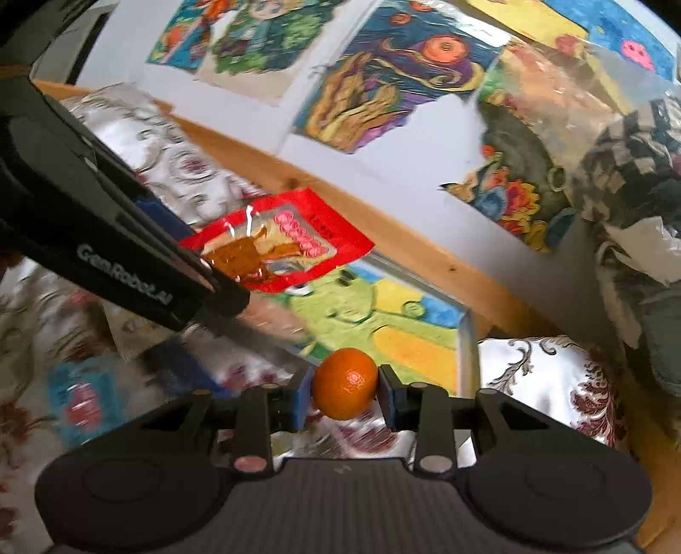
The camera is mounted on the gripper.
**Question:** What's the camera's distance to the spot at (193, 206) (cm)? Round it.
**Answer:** 36 cm

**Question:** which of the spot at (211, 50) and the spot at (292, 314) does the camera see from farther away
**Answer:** the spot at (211, 50)

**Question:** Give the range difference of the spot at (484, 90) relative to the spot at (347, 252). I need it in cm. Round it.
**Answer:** 24 cm

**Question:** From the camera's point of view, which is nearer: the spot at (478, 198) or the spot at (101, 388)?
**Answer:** the spot at (101, 388)

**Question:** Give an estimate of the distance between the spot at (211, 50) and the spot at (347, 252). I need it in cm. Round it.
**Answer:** 70 cm

